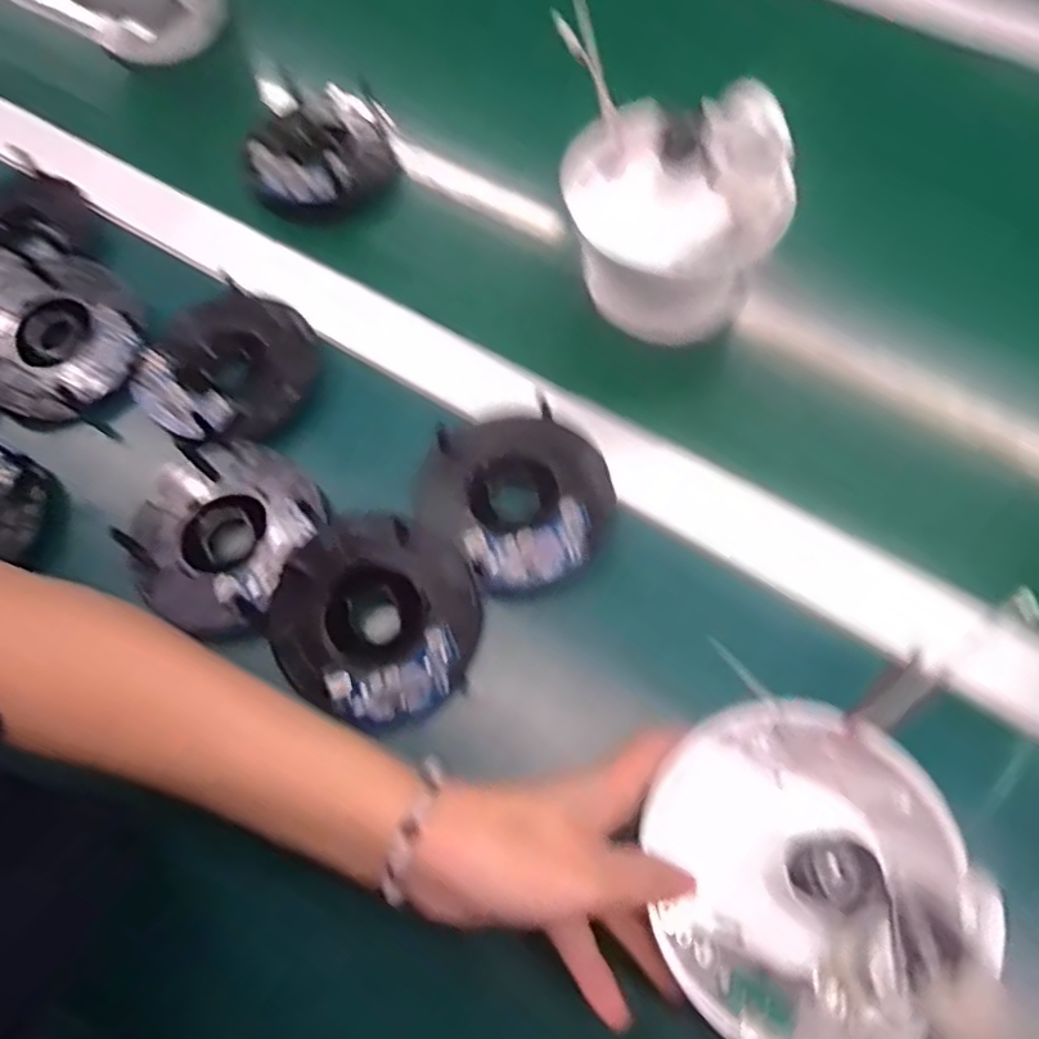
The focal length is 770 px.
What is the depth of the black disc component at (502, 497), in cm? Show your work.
Opposite edges: (442, 426), (584, 571)
Physical size ≈ 10.9 cm
Size in the image = √((584 - 442)² + (571 - 426)²) = 203 px
Depth = focal length × physical size / size in the image = 770 × 10.9 / 203 = 41.3 cm
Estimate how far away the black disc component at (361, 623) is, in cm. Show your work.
Opposite edges: (374, 512), (374, 735)
Physical size ≈ 11.1 cm
Size in the image = 735 - 512 = 223 px
Depth = focal length × physical size / size in the image = 770 × 11.1 / 223 = 38.3 cm
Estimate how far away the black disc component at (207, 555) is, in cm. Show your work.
Opposite edges: (269, 449), (165, 620)
Physical size ≈ 10.7 cm
Size in the image = √((269 - 165)² + (620 - 449)²) = 200 px
Depth = focal length × physical size / size in the image = 770 × 10.7 / 200 = 41.2 cm
